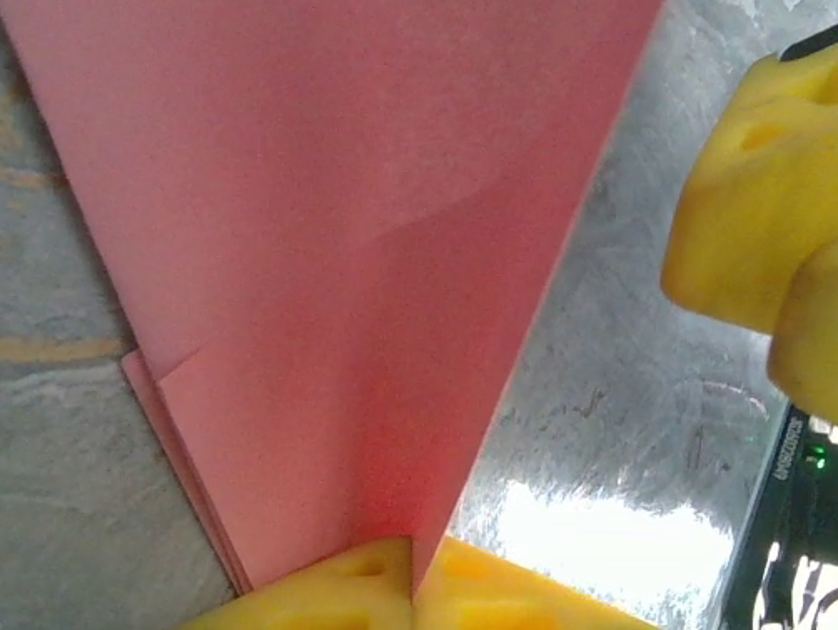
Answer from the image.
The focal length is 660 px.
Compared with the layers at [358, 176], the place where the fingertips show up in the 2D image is lower.
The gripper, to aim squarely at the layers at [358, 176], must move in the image up.
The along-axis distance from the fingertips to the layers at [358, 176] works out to 21 mm.
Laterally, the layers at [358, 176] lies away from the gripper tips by 7 mm to the left.
